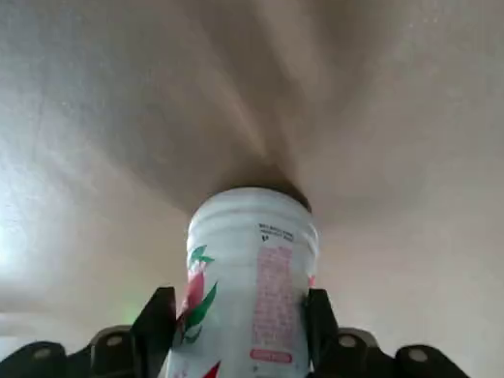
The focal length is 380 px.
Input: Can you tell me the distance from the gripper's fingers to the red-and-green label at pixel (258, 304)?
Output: 0.9 inches
